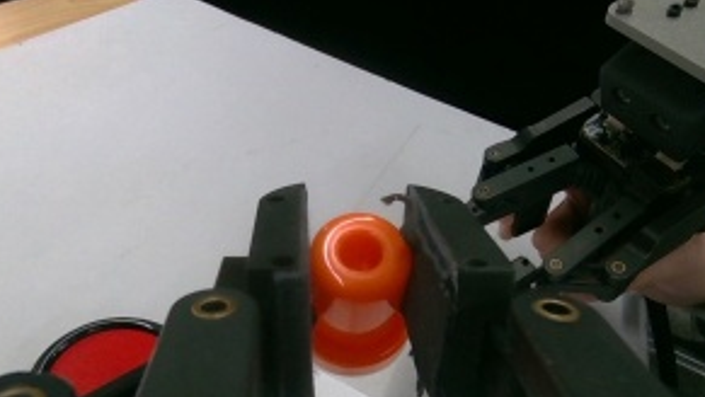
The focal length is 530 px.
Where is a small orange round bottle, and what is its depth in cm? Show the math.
Pixel: (359, 255)
Endpoints: (360, 214), (360, 374)
Apparent size = 374 - 214 = 160 px
Real size ≈ 3.2 cm
Depth = focal length × real size / apparent size = 530 × 3.2 / 160 = 10.6 cm
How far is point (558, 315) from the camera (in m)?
0.07
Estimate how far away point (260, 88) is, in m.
0.44
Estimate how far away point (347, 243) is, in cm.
10.3
